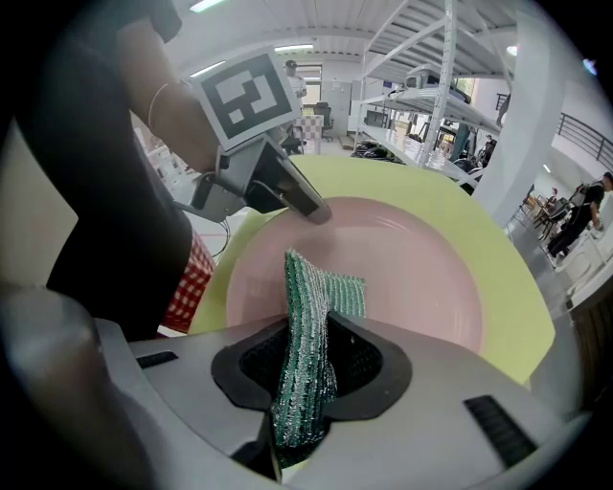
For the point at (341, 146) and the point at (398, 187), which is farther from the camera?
The point at (341, 146)
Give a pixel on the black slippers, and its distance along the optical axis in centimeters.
Not in frame
